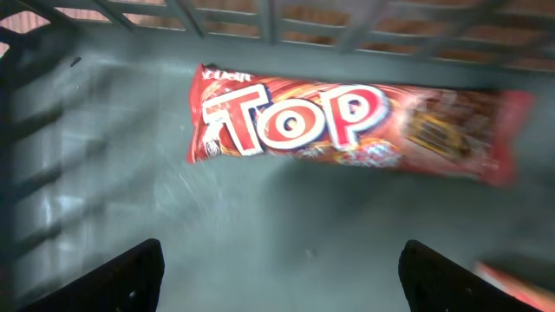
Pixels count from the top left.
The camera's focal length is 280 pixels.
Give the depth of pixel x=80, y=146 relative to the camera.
about 16.3 cm
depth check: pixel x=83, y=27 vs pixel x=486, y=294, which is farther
pixel x=83, y=27
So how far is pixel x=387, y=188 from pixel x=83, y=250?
about 18.7 cm
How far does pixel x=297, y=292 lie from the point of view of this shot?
about 17.1 cm
